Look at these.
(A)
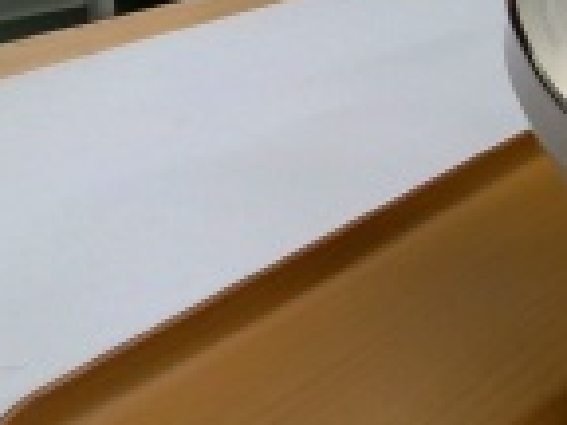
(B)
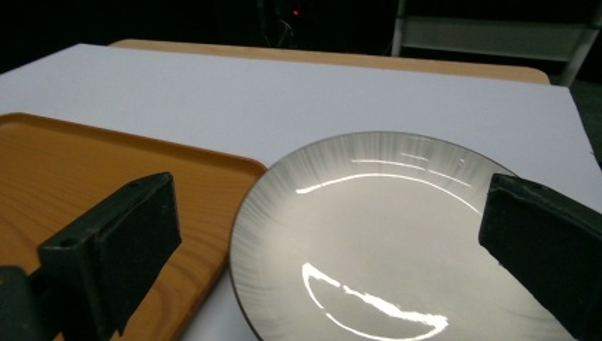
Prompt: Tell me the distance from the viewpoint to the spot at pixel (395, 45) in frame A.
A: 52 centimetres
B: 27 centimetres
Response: A

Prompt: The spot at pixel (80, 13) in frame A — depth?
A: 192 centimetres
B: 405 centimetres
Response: A

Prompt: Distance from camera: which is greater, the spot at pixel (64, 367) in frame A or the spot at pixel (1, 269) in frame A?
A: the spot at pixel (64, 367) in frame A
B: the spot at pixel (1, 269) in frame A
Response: B

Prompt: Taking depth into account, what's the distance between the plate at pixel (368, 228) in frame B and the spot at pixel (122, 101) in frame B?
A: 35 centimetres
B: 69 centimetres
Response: A

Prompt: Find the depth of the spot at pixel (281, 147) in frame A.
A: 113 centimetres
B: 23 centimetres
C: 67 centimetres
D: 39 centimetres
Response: D

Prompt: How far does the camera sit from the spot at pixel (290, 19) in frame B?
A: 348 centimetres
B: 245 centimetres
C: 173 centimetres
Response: C

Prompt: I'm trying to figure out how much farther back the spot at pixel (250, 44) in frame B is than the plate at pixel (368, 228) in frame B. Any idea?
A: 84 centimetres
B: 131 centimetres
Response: B

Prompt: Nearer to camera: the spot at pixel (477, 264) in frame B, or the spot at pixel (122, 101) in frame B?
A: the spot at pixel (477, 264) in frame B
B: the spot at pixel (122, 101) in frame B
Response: A

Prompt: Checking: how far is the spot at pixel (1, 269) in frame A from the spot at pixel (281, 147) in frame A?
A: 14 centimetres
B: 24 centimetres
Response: A

